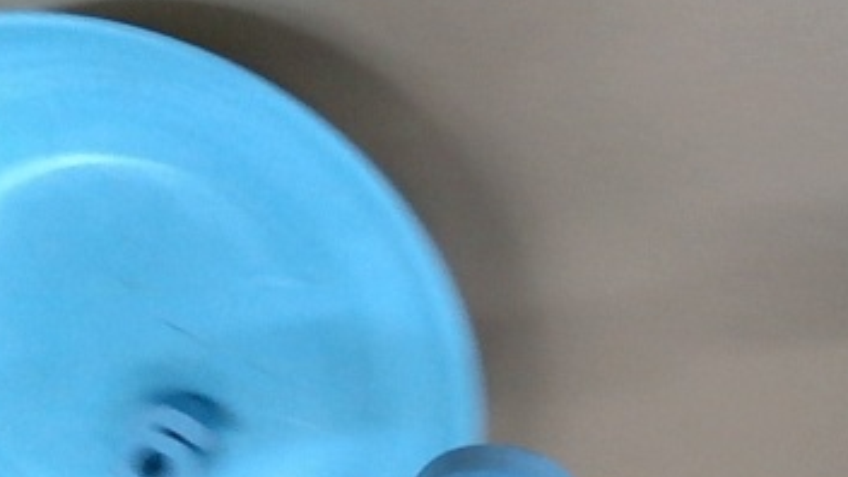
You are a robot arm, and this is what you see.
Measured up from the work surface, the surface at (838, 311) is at 0.0 cm.
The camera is 23.1 cm above the work surface.
